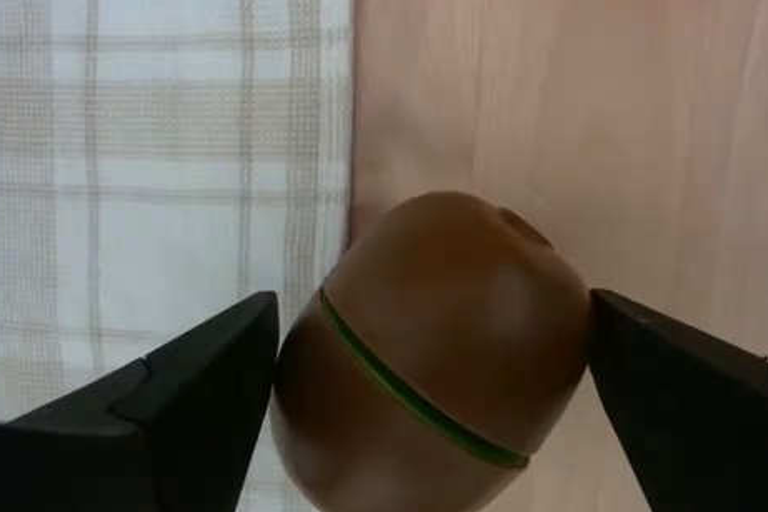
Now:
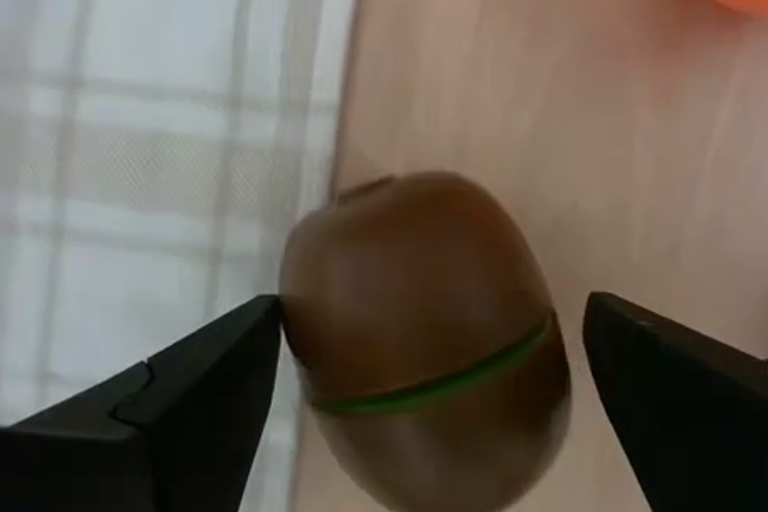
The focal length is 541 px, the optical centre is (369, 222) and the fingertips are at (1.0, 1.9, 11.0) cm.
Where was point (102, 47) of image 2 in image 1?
[115, 4]
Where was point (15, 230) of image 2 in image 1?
[55, 195]
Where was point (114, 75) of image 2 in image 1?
[129, 30]
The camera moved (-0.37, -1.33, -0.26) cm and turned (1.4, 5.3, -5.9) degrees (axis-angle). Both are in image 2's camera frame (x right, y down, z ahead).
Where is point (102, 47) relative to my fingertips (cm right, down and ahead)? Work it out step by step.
Same point in image 1: (115, 4)
Lens distortion: small
Without the rotation = (115, 4) rotated by (-1.4, -5.3, 5.9) degrees = (79, -19)
Parallax in y = -19 - 47 = -66 px
Pixels from centre = -19 - 222 = -241 px
Depth = (focal length × move down - pixels from centre × move ahead) / parallax = (541 × (-1.33) - (-241) × (-0.26)) / (-66) = (-719.53 - 62.66) / (-66) = -782.19 / (-66) = 11.9 cm
Right of the camera = (x - centre x) × depth / focal length = (102 - 369) × 11.9 / 541 = -5.9 cm
Down from the camera = (y - centre y) × depth / focal length = (47 - 222) × 11.9 / 541 = -3.8 cm
From the fingertips = (right, down, depth) - fingertips = (-5.9, -3.8, 11.9) - (1.0, 1.9, 11.0) = (-6.9, -5.7, 0.9) cm
Between the fingers? no
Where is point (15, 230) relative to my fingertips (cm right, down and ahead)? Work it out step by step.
Same point in image 1: (55, 195)
Lens distortion: small
Without the rotation = (55, 195) rotated by (-1.4, -5.3, 5.9) degrees = (-11, 170)
Parallax in y = 170 - 230 = -60 px
Pixels from centre = 170 - 222 = -52 px
Depth = (focal length × move down - pixels from centre × move ahead) / parallax = (541 × (-1.33) - (-52) × (-0.26)) / (-60) = (-719.53 - 13.52) / (-60) = -733.05 / (-60) = 12.2 cm
Right of the camera = (x - centre x) × depth / focal length = (15 - 369) × 12.2 / 541 = -8.0 cm
Down from the camera = (y - centre y) × depth / focal length = (230 - 222) × 12.2 / 541 = 0.2 cm
From the fingertips = (right, down, depth) - fingertips = (-8.0, 0.2, 12.2) - (1.0, 1.9, 11.0) = (-9.0, -1.7, 1.2) cm
Between the fingers? no
